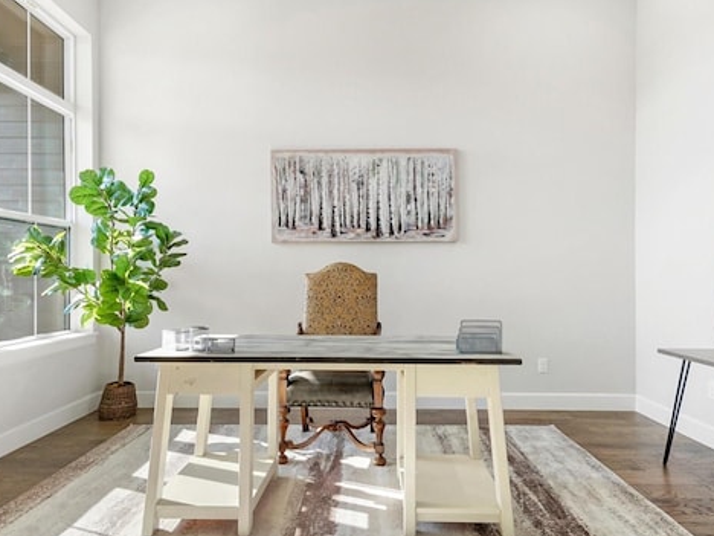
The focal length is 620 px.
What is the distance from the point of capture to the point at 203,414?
10.3ft

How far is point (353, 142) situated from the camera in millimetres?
4763

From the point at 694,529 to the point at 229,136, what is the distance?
151 inches

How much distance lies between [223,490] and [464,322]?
123 centimetres

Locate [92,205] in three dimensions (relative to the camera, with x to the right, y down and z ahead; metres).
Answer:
(-1.78, -0.42, 4.14)

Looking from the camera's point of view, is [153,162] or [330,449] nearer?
[330,449]

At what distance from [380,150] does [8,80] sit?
253 cm

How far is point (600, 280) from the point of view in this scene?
4.76 meters

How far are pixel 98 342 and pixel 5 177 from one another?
5.01 feet

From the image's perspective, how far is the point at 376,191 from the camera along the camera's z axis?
4711 millimetres

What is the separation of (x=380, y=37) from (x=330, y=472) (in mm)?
3239

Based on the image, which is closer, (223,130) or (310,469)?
(310,469)

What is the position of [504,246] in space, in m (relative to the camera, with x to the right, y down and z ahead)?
(1.12, -0.16, 4.77)

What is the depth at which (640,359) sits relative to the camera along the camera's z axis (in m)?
4.70

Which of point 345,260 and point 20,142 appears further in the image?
point 345,260

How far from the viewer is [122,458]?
343 cm

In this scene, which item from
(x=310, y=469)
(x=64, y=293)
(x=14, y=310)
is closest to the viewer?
(x=310, y=469)

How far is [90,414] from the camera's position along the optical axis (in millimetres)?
4531

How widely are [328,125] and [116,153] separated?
1.67m

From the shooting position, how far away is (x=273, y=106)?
4.77 metres

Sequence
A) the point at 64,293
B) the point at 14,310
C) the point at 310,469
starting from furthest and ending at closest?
1. the point at 64,293
2. the point at 14,310
3. the point at 310,469

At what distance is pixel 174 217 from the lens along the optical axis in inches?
188

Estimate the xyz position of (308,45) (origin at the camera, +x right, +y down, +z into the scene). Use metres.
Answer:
(-0.37, -1.73, 4.78)
